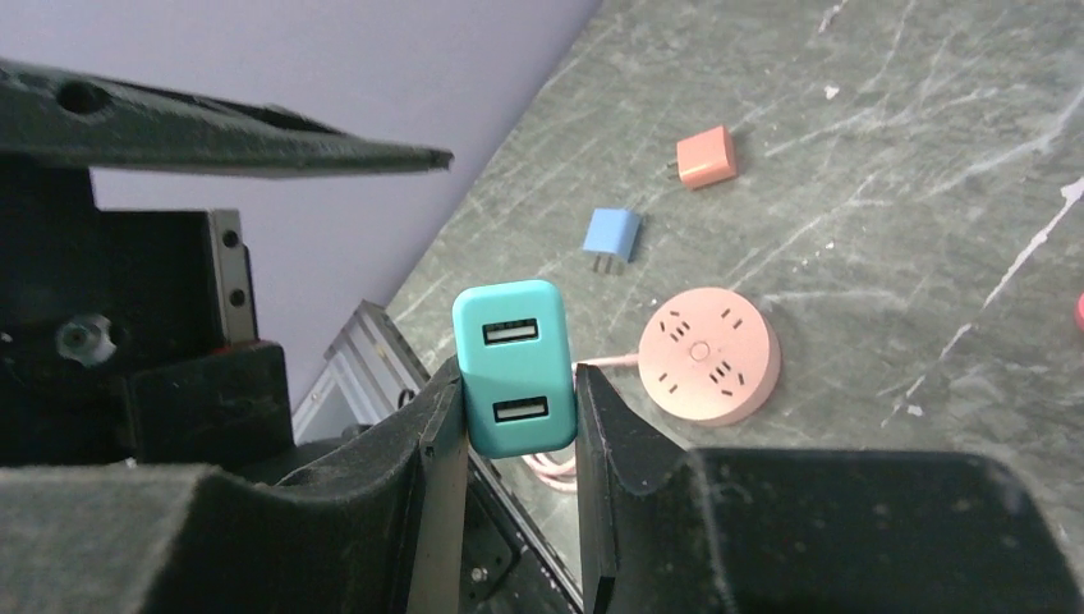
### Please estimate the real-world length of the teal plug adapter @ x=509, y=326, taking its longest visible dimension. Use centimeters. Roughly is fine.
Best guess, 4 cm.

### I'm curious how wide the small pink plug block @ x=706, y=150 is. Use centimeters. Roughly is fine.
Maybe 5 cm.

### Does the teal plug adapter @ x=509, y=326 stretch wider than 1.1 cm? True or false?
true

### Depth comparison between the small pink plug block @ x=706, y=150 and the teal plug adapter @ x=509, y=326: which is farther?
The small pink plug block is the more distant one.

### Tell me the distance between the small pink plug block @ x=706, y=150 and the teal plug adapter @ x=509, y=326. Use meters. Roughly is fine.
It's about 0.39 m.

